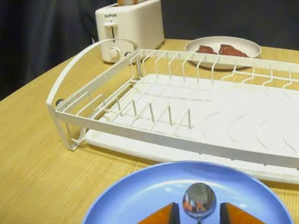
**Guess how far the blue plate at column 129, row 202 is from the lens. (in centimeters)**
I'd say 24.4 centimeters.

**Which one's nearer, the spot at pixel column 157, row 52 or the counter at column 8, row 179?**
The nearer one is the counter at column 8, row 179.

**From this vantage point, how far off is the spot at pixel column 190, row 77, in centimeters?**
Approximately 50.1 centimeters.

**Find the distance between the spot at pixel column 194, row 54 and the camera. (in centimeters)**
Looks like 43.2 centimeters.

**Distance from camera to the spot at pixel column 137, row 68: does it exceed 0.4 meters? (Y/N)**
Y

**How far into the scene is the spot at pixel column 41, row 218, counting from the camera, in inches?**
The spot at pixel column 41, row 218 sits about 9.8 inches away.

